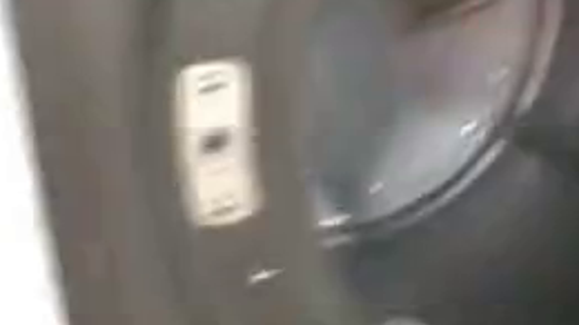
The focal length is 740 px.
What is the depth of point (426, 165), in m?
1.066
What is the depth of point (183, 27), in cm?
34.6
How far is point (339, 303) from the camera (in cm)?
42.8
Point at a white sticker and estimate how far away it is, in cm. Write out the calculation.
Position in the image: (210, 90)
Opposite edges: (209, 64), (223, 225)
Size in the image = √((223 − 209)² + (225 − 64)²) = 162 px
Actual size ≈ 8.4 cm
Distance = focal length × actual size ÷ size in the image = 740 × 8.4 ÷ 162 = 38.4 cm
